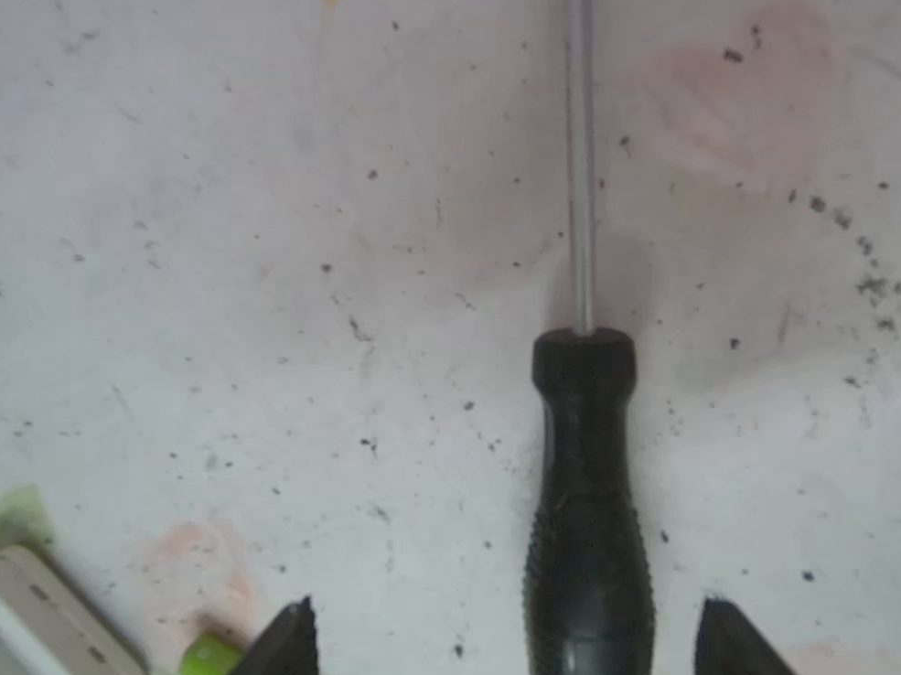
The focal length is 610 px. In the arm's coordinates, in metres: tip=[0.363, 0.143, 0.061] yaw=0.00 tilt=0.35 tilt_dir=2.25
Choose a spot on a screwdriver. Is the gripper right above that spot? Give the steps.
Screwdriver: pixel (588, 583)
Going straight down, the gripper lands at: (534, 527)
Error right in the image ~ 0.012 m
Error up in the image ~ -0.007 m
Image right, in the arm's axes = (cos(yaw), sin(yaw)) = (cos(0.00), sin(0.00)) = (1.000, 0.000)
Image up, in the arm's axes = (-sin(yaw), cos(yaw)) = (0.000, 1.000)
Move = error right * image right + error up * image up = 0.012 * (1.000, 0.000) + (-0.007) * (0.000, 1.000) = (0.012, -0.007) m
Goal = tip + move = (0.363, 0.143) + (0.012, -0.007) = (0.375, 0.136) m
Distance to move = sqrt(0.012**2 + (-0.007)**2) = 0.014 m
Lined up (within 0.02 m)? 0.014 < 0.02, so yes
